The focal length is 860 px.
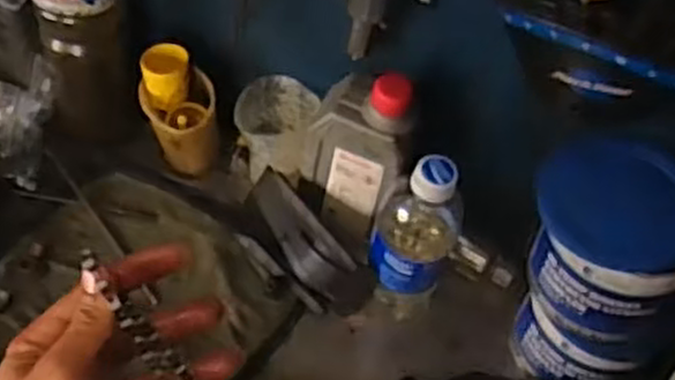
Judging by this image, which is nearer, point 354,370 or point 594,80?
point 594,80

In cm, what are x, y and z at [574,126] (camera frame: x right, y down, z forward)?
(16.4, -4.5, 60.8)

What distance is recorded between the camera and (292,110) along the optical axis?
0.757 meters

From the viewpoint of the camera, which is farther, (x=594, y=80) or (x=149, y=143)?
(x=149, y=143)

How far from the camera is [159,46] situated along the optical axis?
28.31 inches

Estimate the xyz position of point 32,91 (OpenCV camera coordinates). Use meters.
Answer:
(-0.271, -0.087, 0.740)

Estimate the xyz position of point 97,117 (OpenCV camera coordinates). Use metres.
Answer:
(-0.213, -0.064, 0.744)

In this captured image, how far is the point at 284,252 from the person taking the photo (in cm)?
73.1

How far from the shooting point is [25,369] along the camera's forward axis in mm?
418

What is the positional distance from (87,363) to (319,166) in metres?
0.308

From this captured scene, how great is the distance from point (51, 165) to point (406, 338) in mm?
350

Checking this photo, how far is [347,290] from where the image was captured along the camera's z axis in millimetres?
711

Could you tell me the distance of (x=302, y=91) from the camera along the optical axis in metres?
0.737

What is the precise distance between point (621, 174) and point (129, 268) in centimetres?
34.0

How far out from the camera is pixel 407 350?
0.741m

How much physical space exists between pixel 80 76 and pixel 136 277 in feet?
1.027

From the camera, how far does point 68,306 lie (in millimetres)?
447

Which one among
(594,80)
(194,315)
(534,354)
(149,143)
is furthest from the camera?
(149,143)

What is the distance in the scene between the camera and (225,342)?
2.244 feet

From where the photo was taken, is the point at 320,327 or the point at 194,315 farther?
the point at 320,327

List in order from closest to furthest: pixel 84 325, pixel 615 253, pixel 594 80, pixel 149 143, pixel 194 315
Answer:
pixel 84 325 < pixel 194 315 < pixel 594 80 < pixel 615 253 < pixel 149 143

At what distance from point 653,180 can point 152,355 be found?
0.353 meters

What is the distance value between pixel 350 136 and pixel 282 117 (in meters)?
0.127
